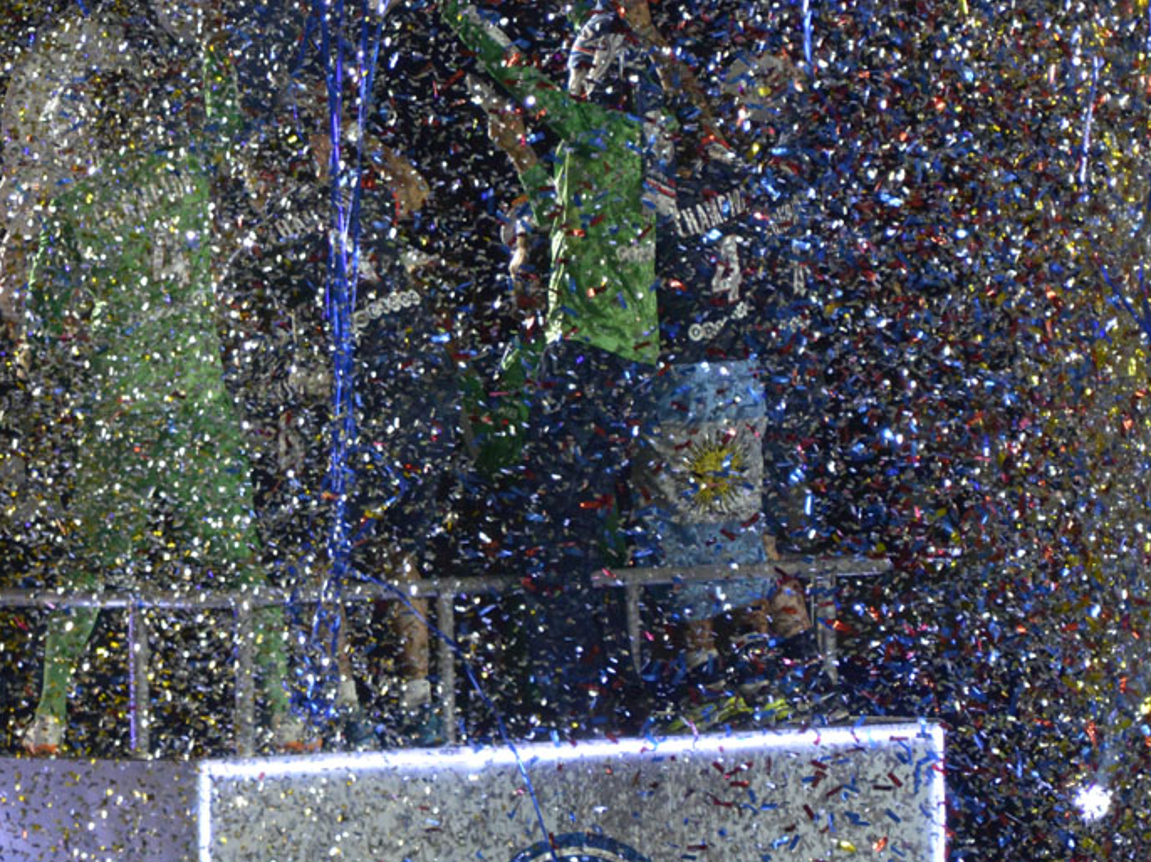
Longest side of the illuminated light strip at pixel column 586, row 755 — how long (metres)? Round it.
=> 1.5 m.
